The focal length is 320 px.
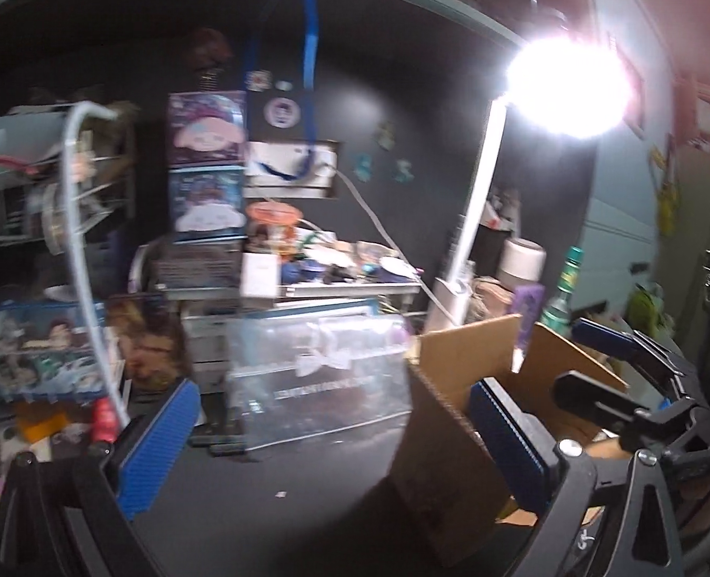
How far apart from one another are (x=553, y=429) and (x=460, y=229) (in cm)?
32.7

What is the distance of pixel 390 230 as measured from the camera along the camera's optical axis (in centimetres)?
60.9

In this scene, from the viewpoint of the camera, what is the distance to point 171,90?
355 mm

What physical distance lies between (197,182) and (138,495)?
33.5 cm

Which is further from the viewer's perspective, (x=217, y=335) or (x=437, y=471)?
(x=217, y=335)

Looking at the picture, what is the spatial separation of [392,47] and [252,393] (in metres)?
0.54

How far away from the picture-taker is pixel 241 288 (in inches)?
13.17

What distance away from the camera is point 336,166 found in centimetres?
52.2

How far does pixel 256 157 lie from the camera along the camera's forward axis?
463 millimetres

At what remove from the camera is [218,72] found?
0.999 ft

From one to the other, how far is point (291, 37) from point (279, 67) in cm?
5.5

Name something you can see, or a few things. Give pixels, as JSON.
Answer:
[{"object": "clear plastic case", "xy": [320, 382]}]

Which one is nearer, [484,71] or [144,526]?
[144,526]

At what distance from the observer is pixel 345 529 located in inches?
9.92

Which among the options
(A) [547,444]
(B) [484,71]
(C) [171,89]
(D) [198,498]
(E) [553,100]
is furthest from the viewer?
(B) [484,71]

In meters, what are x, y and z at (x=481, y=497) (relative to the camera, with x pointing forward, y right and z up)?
(0.177, 0.090, -0.144)

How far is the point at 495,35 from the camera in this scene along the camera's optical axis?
29.0cm

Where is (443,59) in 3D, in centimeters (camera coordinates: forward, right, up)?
(42.9, 15.7, 38.3)
